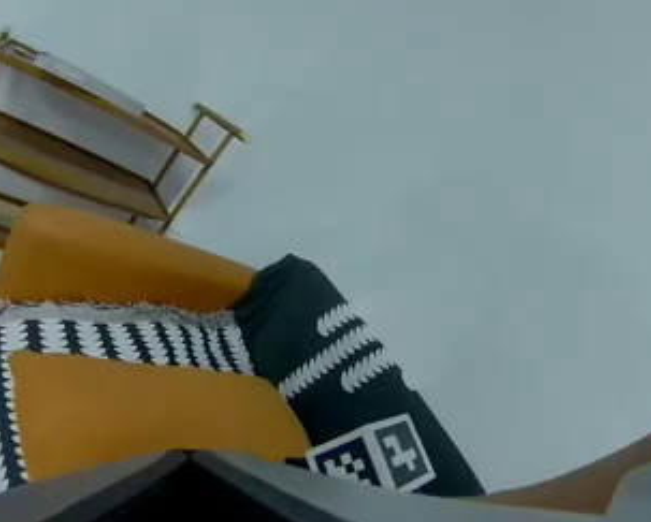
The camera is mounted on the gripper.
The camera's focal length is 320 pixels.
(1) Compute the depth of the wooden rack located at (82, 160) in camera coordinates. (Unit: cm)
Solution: 80.2
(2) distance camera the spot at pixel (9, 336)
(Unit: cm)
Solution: 32.3
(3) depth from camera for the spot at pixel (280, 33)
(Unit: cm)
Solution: 108.0
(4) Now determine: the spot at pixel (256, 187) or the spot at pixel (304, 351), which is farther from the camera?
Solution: spot at pixel (256, 187)
